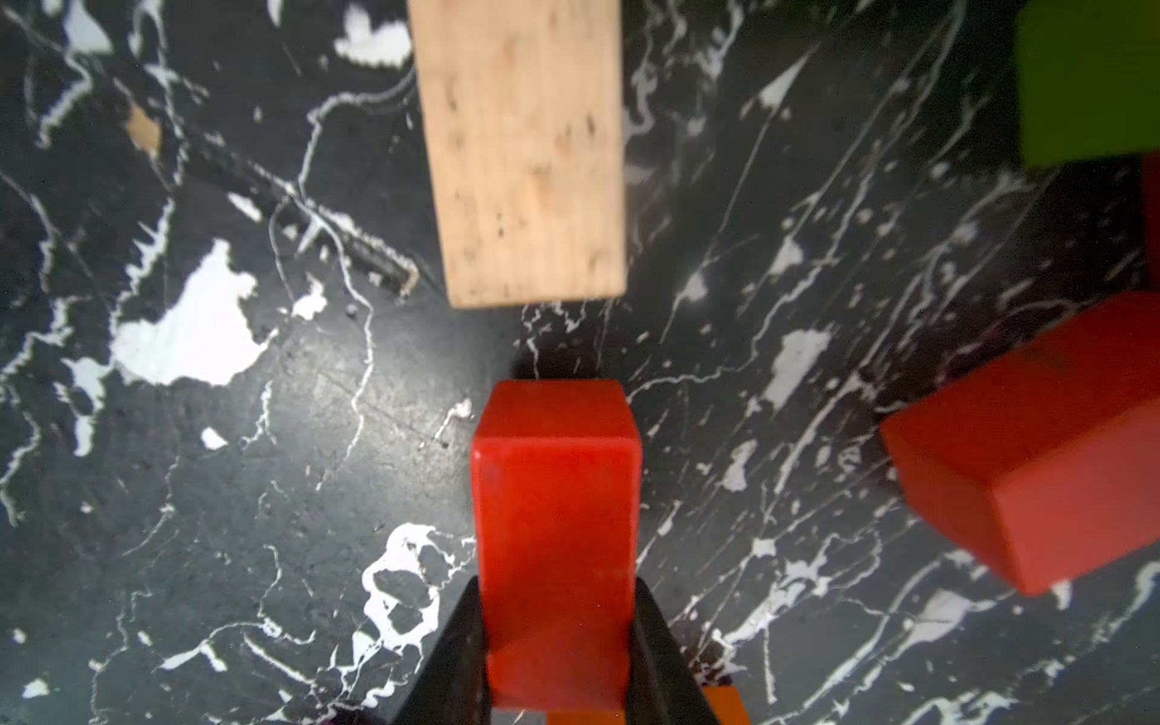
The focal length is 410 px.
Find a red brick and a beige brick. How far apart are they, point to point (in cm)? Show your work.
Red brick: pixel (556, 490), depth ≈ 7.1 cm
Beige brick: pixel (527, 150), depth ≈ 6.5 cm
Gap across the image ≈ 5.2 cm
Depth gap = 7.1 − 6.5 = 0.6 cm
Total distance = √(gap across the image² + depth gap²) = √(5.2² + 0.6²) = 5.2 cm
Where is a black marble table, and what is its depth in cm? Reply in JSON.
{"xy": [206, 476], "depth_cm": 10.8}
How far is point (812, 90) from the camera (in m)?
0.086
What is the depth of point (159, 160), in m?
0.088
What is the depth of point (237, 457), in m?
0.106
